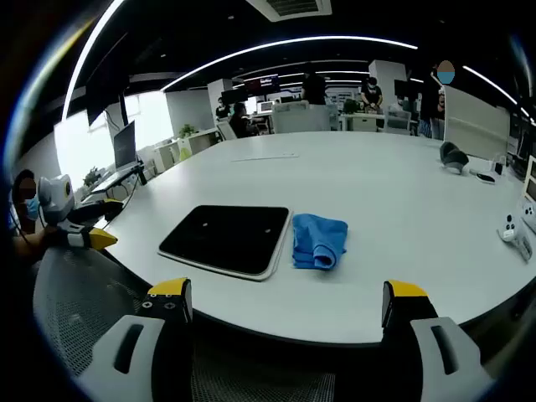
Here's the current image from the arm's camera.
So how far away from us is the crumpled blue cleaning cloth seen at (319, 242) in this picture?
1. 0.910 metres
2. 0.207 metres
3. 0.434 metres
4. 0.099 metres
2. 0.207 metres
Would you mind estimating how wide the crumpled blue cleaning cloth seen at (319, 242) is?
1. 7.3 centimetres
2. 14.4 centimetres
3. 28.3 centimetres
1. 7.3 centimetres
